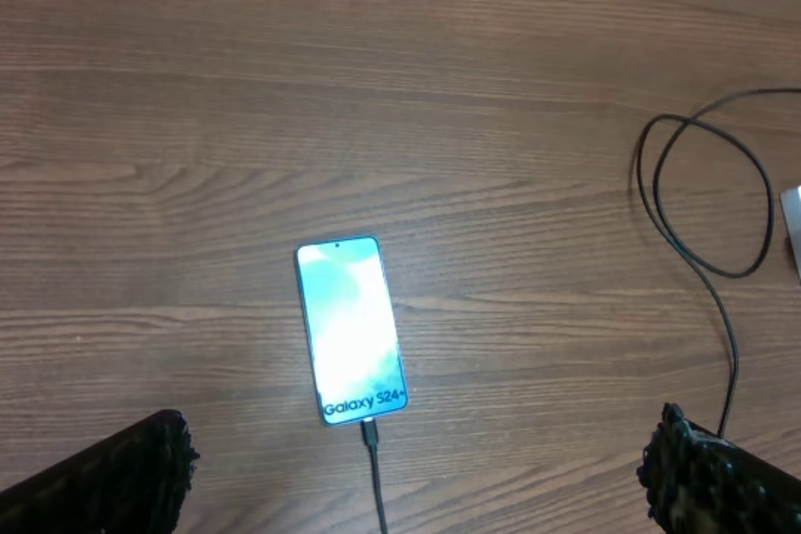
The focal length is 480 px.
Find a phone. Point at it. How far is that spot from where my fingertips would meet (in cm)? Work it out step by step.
Where the fingertips would meet: pixel (422, 438), depth: about 9.5 cm
Phone: pixel (341, 273), depth: about 42.9 cm
Forward = object depth - fingertip depth = 42.9 - 9.5 = 33.4 cm
Right of the fingertips: about -7.5 cm
Down from the fingertips: about -2.8 cm
Distance = sqrt(forward^2 + right^2 + down^2) = sqrt(33.4^2 + (-7.5)^2 + (-2.8)^2) = 34.3 cm
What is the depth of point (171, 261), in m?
0.402
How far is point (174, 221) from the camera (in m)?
0.409
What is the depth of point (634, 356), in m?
0.502
